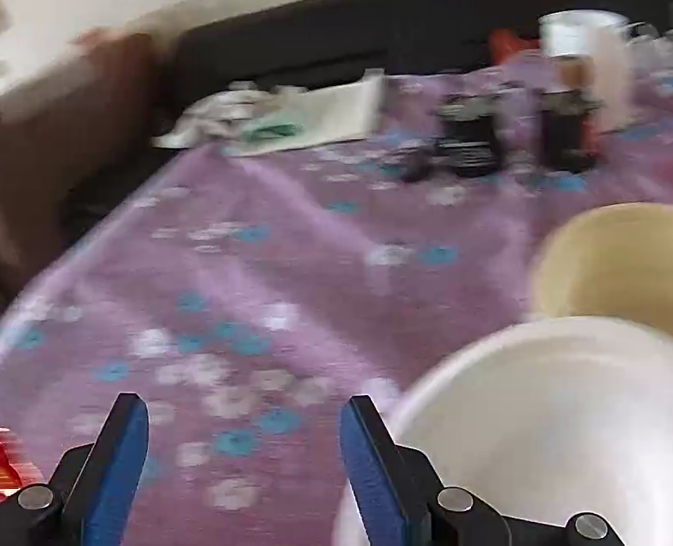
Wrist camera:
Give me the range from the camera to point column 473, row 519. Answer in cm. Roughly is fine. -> Its depth is about 7 centimeters.
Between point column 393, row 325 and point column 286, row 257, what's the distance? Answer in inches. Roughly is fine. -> 5 inches or so.
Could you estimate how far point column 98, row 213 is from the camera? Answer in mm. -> It's 1248 millimeters away.
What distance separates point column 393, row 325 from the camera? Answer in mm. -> Somewhere near 272 millimeters.
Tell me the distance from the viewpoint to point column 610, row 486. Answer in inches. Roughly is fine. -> The camera is 6 inches from point column 610, row 486.
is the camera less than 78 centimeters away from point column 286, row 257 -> Yes.
